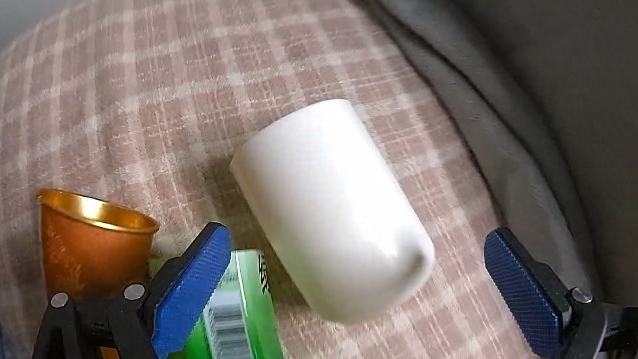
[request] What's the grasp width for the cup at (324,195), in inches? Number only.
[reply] 2.6
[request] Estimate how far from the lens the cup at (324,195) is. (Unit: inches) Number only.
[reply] 4.9
